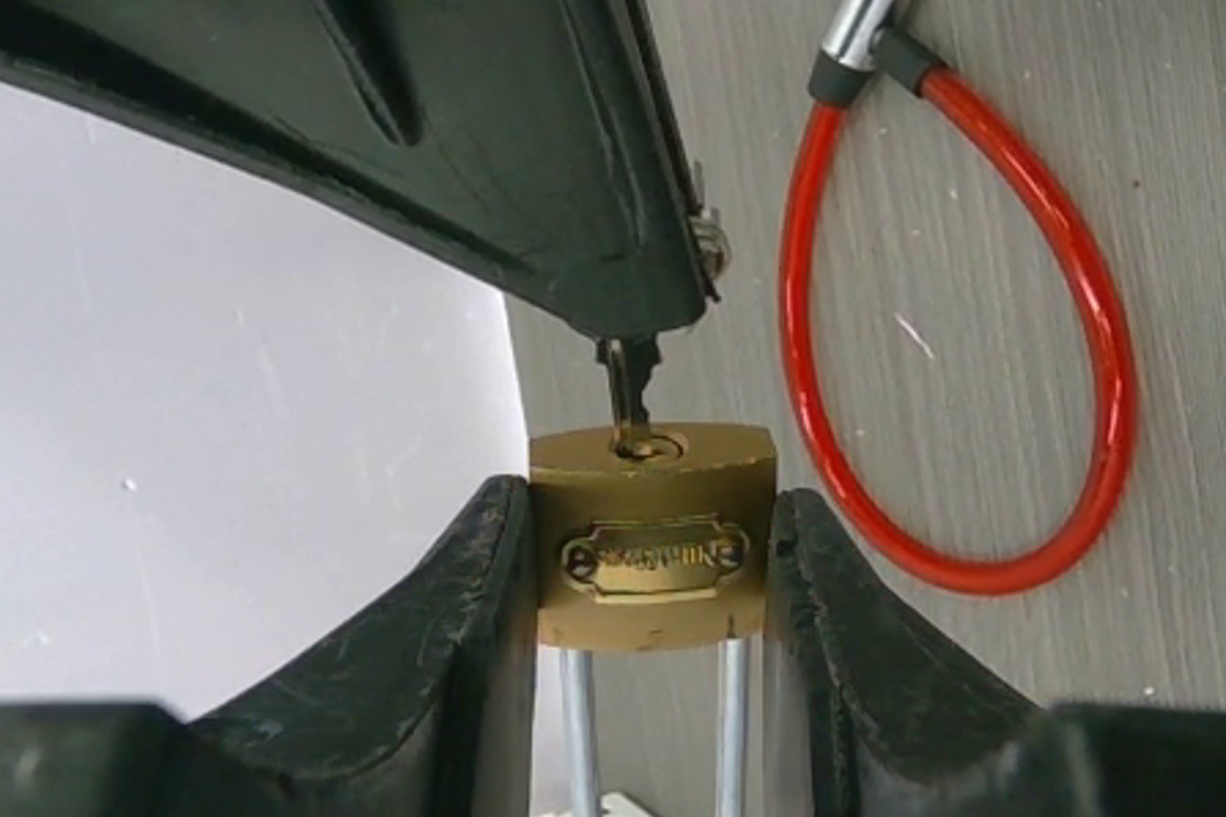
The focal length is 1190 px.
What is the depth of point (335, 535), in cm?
70.0
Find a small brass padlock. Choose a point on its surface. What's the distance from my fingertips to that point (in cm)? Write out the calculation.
Where the fingertips would meet: at (637, 514), depth: about 14.9 cm
Small brass padlock: at (645, 503), depth: about 13.6 cm
Ahead = object depth - fingertip depth = 13.6 - 14.9 = -1.3 cm
Right of the fingertips: about 0.1 cm
Down from the fingertips: about -0.3 cm
Total distance = sqrt(ahead^2 + right^2 + down^2) = sqrt((-1.3)^2 + 0.1^2 + (-0.3)^2) = 1.3 cm
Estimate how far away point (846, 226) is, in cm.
50.3
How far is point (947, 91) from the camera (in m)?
0.43
